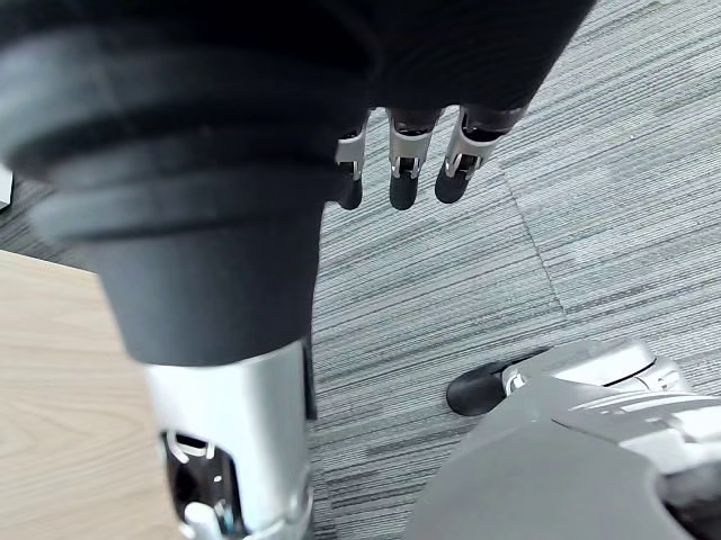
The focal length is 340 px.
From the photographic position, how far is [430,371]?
0.59 metres

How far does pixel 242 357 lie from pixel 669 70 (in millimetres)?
830

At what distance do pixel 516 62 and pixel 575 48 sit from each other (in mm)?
773

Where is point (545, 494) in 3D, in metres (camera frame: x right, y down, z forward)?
(0.053, 0.057, 0.091)

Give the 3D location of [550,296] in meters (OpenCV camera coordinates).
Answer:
(0.324, 0.021, 0.550)

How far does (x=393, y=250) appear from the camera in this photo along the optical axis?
26.36 inches

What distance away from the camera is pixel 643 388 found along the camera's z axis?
268mm

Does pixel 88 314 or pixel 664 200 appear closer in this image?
pixel 88 314

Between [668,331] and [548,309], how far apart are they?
0.16 meters

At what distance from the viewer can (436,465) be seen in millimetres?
562

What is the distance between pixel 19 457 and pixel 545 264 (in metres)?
0.71

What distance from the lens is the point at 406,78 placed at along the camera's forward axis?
68 mm

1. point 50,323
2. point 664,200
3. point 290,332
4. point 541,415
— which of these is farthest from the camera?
point 664,200

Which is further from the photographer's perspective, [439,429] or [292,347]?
[439,429]

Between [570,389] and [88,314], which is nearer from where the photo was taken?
[570,389]

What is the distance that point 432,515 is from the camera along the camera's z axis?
0.365 feet

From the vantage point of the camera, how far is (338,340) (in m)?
0.67

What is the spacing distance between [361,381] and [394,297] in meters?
0.17

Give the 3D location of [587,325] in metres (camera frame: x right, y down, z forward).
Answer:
(0.366, 0.065, 0.522)

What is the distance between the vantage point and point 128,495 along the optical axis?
0.39 metres

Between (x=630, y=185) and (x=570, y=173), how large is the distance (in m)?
0.09

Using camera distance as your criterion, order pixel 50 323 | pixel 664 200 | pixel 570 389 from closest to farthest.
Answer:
pixel 570 389
pixel 50 323
pixel 664 200

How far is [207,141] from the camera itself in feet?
0.15
